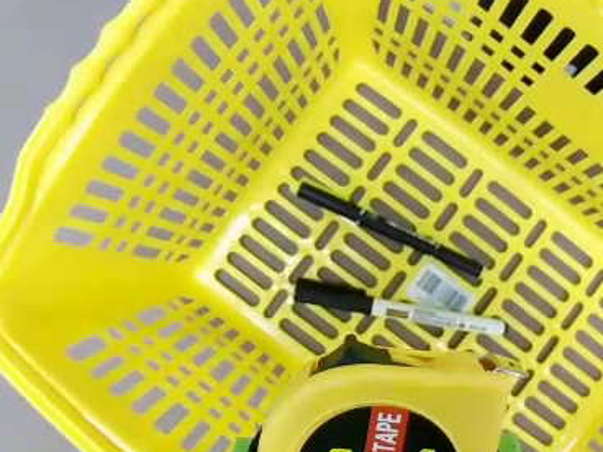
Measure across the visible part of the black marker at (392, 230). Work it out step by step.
True size ~ 12.5 cm
Opposite edges: (298, 187), (480, 271)
Size in pixels = sqrt((480 - 298)**2 + (271 - 187)**2) = 200 px
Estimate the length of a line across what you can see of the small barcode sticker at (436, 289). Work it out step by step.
True size ~ 3.8 cm
Opposite edges: (414, 278), (467, 305)
Size in pixels = sqrt((467 - 414)**2 + (305 - 278)**2) = 59 px
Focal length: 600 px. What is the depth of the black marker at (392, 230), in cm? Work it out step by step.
Depth = focal length * true size / size in pixels = 600 * 12.5 / 200 = 37.5 cm
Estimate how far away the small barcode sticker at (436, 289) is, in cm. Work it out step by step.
Depth = focal length * true size / size in pixels = 600 * 3.8 / 59 = 38.6 cm
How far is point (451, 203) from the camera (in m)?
0.380
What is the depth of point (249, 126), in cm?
31.3
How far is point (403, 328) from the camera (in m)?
0.381
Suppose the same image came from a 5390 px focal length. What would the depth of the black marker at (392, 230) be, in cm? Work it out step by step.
Depth = focal length * true size / size in pixels = 5390 * 12.5 / 200 = 336.9 cm
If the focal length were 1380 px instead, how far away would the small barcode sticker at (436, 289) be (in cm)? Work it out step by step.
Depth = focal length * true size / size in pixels = 1380 * 3.8 / 59 = 88.9 cm
